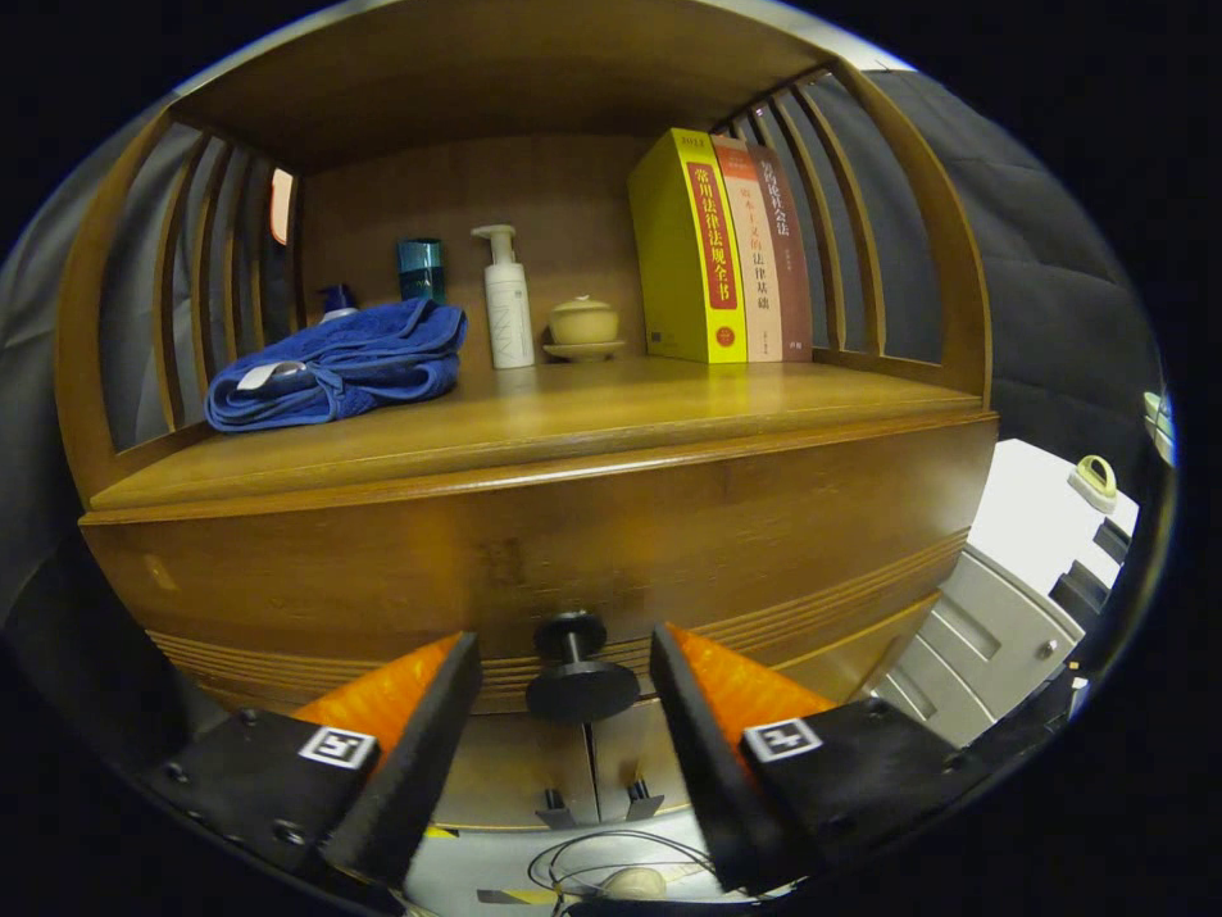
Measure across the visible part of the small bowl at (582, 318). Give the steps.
Physical size ≈ 7.3 cm
Opposite edges: (550, 321), (617, 321)
Size in the image = 617 - 550 = 67 px
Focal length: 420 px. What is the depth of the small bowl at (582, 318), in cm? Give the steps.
Depth = focal length · physical size / size in the image = 420 · 7.3 / 67 = 45.8 cm
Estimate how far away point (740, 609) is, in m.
0.163
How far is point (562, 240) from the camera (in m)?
0.458
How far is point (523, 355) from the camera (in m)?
0.466
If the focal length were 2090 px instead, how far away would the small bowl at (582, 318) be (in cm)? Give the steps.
Depth = focal length · physical size / size in the image = 2090 · 7.3 / 67 = 227.7 cm
